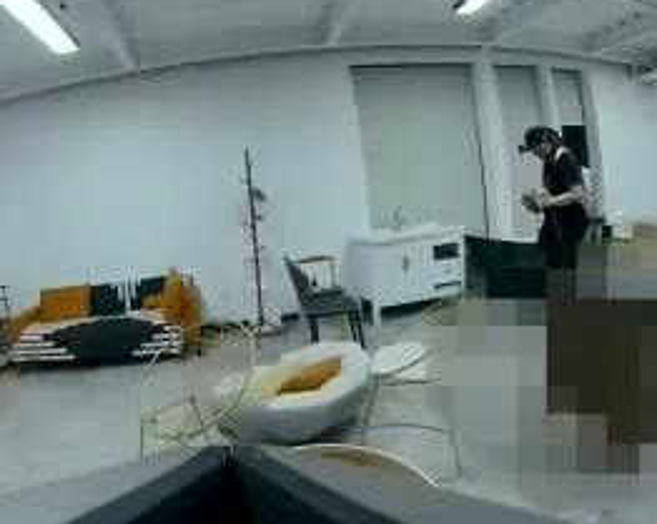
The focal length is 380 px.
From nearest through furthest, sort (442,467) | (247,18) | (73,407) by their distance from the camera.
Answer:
(442,467) → (73,407) → (247,18)

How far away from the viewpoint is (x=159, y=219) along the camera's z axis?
10.928ft

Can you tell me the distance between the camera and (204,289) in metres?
3.511

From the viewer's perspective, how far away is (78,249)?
10.272 feet

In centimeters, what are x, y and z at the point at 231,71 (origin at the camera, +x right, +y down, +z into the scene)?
(-86.8, -187.4, 341.1)

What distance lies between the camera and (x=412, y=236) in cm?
355.1

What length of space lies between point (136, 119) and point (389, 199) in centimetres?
266.7

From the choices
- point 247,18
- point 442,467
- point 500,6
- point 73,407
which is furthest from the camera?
point 500,6

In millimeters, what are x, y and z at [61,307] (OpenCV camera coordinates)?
(-2518, 440, 3025)

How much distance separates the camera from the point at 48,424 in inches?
72.84

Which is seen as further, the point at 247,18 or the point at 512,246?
the point at 512,246

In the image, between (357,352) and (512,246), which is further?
(512,246)

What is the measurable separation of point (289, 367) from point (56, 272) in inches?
101.87

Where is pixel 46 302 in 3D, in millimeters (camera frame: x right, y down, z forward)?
(-2678, 393, 2985)

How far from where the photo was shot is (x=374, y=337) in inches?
126.05

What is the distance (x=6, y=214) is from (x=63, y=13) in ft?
6.750

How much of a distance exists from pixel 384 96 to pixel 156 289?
3073 mm

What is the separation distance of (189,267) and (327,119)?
78.65 inches

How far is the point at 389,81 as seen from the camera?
3958 millimetres

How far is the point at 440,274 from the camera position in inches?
144.94

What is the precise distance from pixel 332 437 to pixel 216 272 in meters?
2.163

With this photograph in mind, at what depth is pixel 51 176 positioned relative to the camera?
2.993 metres
